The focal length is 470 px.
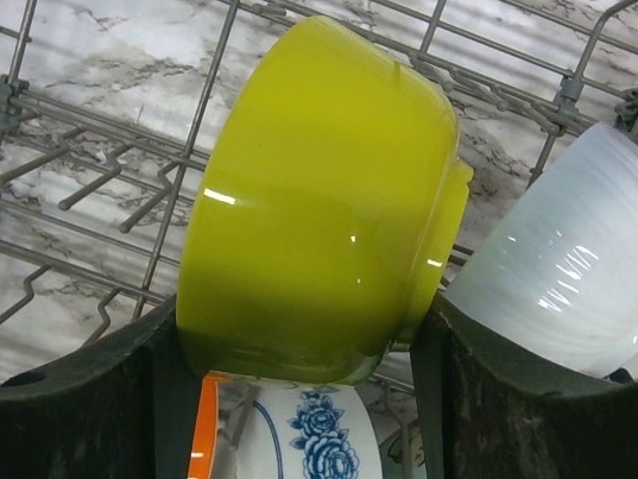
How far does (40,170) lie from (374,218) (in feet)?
0.979

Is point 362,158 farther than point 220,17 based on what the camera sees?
No

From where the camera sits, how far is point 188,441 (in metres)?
0.117

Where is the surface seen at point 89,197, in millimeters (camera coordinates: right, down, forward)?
(-155, -28, 318)

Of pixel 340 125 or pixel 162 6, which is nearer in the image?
pixel 340 125

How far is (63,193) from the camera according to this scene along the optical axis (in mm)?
318

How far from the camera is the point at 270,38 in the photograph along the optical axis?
0.298m

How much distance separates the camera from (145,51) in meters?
0.301

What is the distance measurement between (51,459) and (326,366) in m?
0.059

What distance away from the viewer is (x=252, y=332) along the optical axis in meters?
0.103

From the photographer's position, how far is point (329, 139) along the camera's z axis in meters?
0.094

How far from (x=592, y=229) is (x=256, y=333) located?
0.118m

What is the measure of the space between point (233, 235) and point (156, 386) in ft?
0.114

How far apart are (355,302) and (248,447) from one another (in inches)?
6.07

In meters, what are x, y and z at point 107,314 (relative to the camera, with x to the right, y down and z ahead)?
(-0.148, 0.052, 0.330)

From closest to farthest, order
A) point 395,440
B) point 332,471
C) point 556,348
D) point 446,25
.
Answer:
1. point 556,348
2. point 332,471
3. point 395,440
4. point 446,25

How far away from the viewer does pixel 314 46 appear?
102 mm

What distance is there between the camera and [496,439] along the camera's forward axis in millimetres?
69

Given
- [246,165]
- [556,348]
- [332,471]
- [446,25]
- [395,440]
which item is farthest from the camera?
[446,25]

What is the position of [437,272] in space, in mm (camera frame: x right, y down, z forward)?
(28, 8, 110)

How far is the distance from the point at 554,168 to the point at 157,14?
0.857ft

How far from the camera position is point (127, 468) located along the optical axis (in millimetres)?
83
